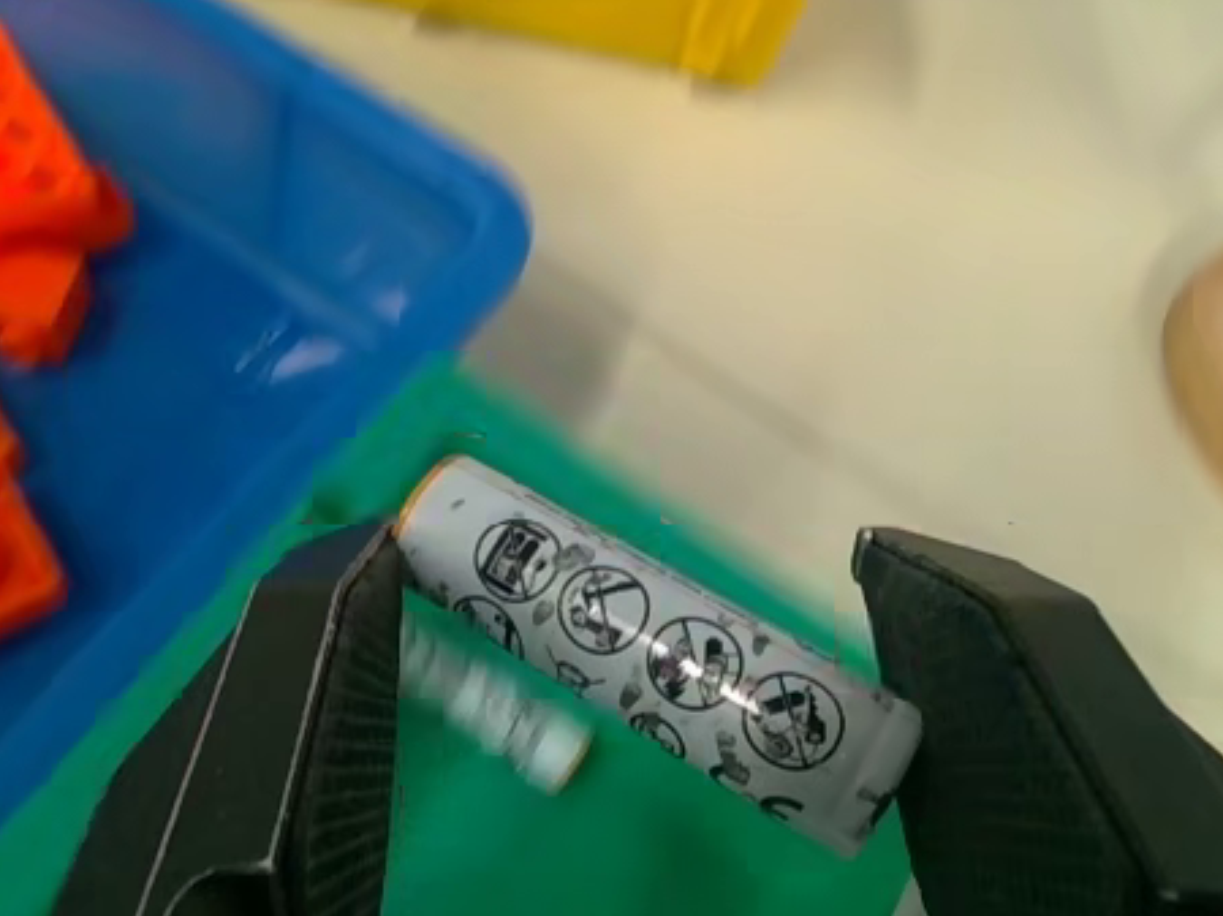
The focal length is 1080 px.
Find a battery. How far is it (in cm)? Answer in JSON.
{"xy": [737, 697], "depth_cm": 8.7}
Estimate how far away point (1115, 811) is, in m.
0.060
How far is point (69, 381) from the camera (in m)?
0.233
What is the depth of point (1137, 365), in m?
0.328
